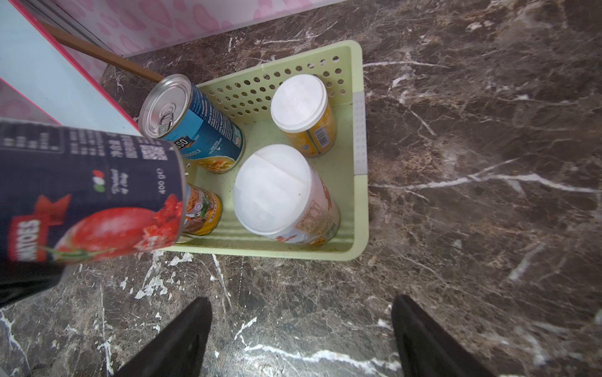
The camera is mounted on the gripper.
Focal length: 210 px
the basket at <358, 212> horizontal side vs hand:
right
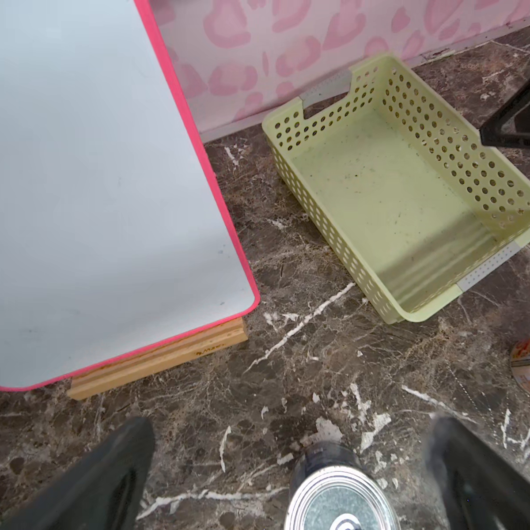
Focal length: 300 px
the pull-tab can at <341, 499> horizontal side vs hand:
right
